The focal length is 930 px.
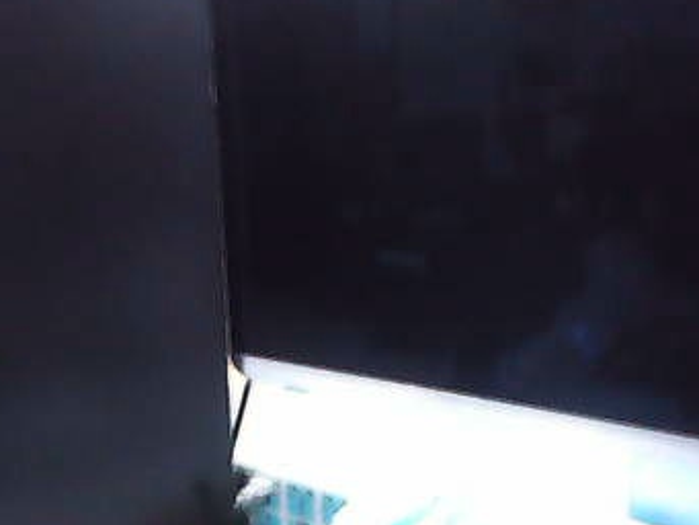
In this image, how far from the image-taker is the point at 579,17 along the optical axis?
55.0cm

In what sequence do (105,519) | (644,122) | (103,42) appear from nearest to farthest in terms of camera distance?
(644,122)
(103,42)
(105,519)

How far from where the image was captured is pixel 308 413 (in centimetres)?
90.1

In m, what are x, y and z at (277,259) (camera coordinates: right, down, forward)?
(-0.055, -0.002, 0.706)

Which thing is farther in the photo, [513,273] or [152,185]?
[152,185]

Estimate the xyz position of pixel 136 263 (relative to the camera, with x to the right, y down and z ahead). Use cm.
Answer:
(-16.6, 0.1, 71.6)

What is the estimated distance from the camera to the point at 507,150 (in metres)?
0.588

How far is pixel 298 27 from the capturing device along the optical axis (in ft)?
2.154

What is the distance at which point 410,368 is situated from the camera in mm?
657

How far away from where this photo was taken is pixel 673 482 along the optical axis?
666mm

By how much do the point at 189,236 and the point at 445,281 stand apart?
207 millimetres

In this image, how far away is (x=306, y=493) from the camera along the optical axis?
2.869 ft

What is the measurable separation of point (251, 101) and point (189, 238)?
115mm

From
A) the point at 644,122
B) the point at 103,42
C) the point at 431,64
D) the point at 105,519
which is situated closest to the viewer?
the point at 644,122

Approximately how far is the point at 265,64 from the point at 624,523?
409 mm

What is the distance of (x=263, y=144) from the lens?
69.3 cm

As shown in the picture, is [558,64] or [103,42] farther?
[103,42]

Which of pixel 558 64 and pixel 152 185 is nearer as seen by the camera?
pixel 558 64

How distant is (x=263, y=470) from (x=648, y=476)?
0.363 metres

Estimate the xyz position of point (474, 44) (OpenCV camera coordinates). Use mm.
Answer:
(77, -135, 587)

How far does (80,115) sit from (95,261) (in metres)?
0.113

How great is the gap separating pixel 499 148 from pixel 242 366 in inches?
11.26

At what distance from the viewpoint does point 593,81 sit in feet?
1.811
